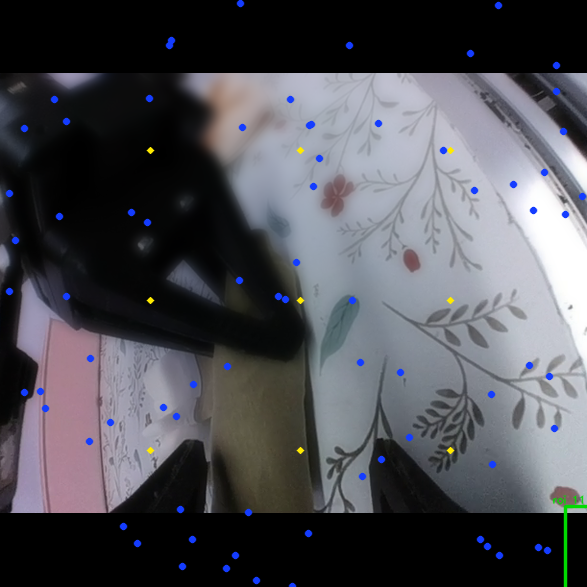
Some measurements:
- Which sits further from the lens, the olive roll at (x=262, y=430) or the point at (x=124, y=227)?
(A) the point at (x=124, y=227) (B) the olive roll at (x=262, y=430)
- (B)
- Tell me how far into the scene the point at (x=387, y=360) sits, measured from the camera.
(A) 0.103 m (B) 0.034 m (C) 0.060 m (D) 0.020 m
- (A)
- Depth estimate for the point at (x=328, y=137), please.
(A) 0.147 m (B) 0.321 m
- (A)
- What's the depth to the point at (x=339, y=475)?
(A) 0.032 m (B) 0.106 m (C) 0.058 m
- (B)
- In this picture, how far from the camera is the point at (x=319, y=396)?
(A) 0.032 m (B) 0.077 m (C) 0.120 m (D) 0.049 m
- (C)
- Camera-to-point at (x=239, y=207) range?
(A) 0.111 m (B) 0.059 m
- (A)
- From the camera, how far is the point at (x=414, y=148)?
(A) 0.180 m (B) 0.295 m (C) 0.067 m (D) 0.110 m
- (D)
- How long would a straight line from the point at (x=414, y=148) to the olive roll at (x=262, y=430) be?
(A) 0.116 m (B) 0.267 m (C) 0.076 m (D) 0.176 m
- (A)
